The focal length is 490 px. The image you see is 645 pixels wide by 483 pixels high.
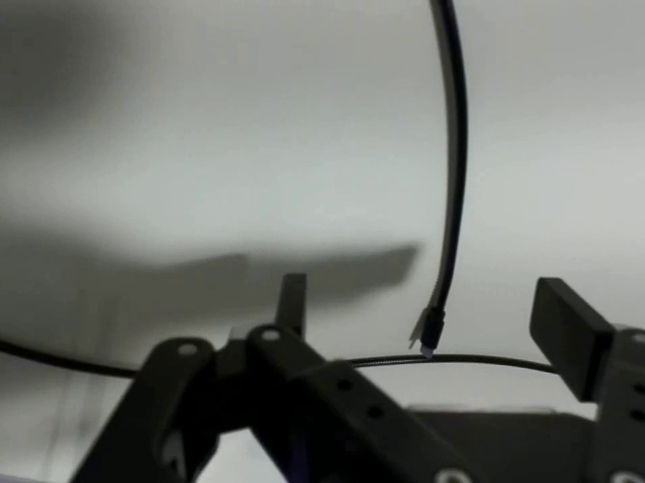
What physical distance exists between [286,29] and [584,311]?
11.6 centimetres

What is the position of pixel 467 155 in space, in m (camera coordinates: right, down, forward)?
(0.054, -0.032, 0.181)

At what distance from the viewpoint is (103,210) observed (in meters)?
0.17

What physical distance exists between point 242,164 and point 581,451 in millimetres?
126

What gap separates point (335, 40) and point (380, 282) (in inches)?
4.07

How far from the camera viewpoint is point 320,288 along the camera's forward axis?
0.681 ft

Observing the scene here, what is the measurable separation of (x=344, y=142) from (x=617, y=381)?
0.359 feet

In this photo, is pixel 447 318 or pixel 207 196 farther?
pixel 447 318

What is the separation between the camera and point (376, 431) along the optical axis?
0.266 ft

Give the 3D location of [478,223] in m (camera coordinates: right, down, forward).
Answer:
(0.065, -0.008, 0.204)

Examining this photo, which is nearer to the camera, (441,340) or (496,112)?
(496,112)

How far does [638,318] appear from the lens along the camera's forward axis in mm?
273

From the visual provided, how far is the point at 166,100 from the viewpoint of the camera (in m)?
0.15

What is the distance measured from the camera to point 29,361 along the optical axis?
20.0 cm

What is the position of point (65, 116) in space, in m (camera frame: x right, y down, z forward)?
(-0.075, -0.036, 0.146)

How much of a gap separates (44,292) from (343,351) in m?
0.13

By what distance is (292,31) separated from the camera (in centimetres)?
14.4

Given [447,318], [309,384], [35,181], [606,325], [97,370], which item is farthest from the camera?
[447,318]

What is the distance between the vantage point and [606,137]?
0.19 m

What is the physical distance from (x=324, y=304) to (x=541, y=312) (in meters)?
0.09

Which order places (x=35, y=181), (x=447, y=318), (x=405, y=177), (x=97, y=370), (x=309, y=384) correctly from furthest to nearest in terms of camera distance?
(x=447, y=318)
(x=97, y=370)
(x=405, y=177)
(x=35, y=181)
(x=309, y=384)

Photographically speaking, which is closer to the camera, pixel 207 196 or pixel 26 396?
pixel 207 196

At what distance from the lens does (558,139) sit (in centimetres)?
18.7
